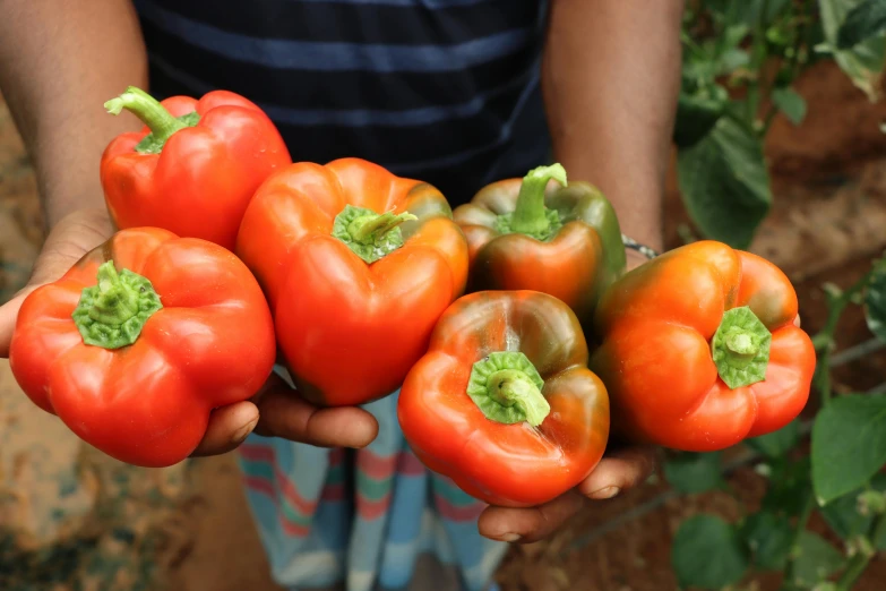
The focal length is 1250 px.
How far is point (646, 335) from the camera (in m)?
0.487
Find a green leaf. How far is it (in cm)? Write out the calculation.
Pixel: (725, 183)
Endpoints: (720, 119), (731, 246)
Apparent size = sqrt((731 - 720)**2 + (246 - 119)**2) = 127 px
Real size ~ 7.3 cm
Distance = focal length * real size / apparent size = 1250 * 7.3 / 127 = 71.9 cm
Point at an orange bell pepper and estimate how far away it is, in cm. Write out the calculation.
Pixel: (145, 343)
Endpoints: (18, 382), (267, 307)
Apparent size = sqrt((267 - 18)**2 + (382 - 307)**2) = 260 px
Real size ~ 9.7 cm
Distance = focal length * real size / apparent size = 1250 * 9.7 / 260 = 46.6 cm
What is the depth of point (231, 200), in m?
0.514
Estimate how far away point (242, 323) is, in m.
0.478
